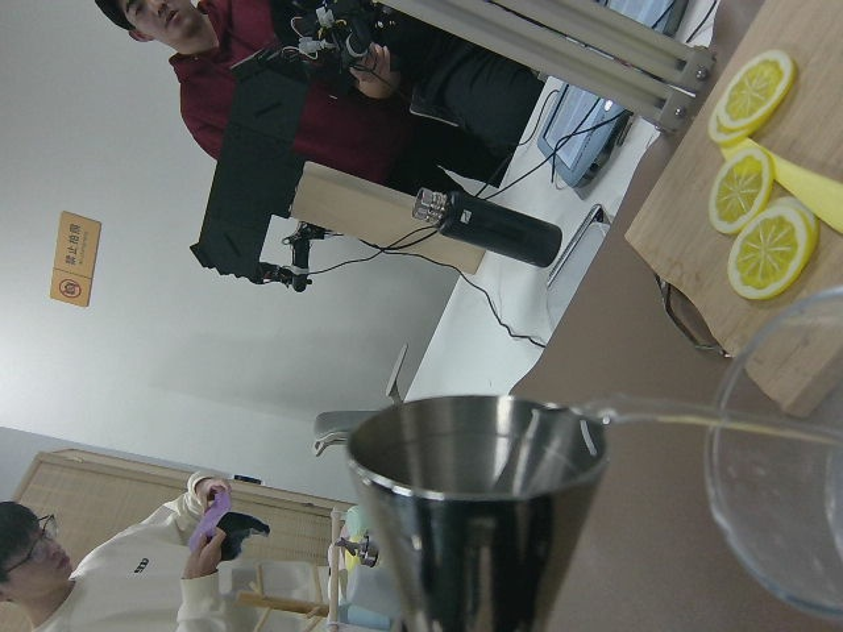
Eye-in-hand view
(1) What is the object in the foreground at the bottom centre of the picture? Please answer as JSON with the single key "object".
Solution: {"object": "metal cup"}
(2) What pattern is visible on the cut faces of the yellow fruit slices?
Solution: The cut faces show pale lines radiating from the centre and dividing the flesh into segments.
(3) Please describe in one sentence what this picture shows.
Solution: The picture, which appears turned on its side, shows a metal cup, a clear round vessel and a wooden board with yellow citrus slices in the foreground, with two people and some equipment in a white-walled room behind them.
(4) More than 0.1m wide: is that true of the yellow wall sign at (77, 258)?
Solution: yes
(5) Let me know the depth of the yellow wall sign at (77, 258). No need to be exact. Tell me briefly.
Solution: Approximately 2.5m.
